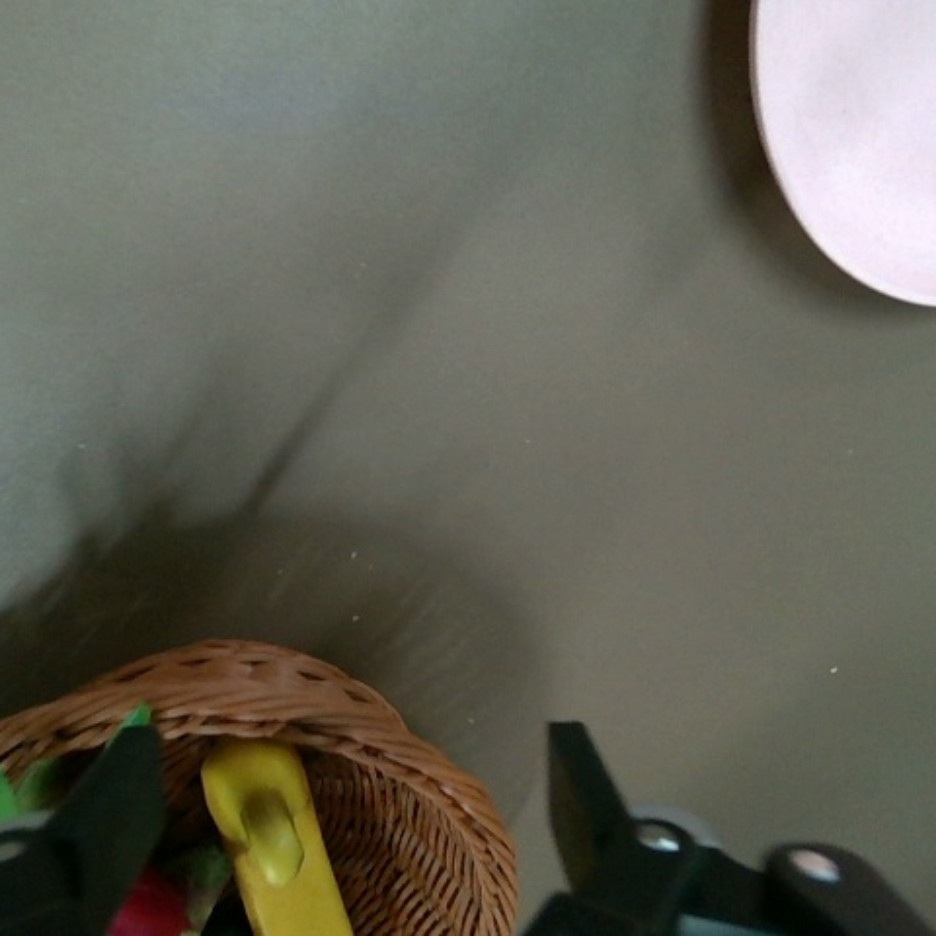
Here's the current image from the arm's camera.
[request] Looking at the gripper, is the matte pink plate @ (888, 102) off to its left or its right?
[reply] For the matte pink plate @ (888, 102), it's right.
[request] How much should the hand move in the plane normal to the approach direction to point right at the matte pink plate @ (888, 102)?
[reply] The gripper should go 169 mm to the right and 169 mm up.
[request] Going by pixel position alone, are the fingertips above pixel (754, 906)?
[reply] Yes.
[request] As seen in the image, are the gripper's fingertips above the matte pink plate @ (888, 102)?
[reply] No.
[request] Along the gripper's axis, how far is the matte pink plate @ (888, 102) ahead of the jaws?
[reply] 97 mm.
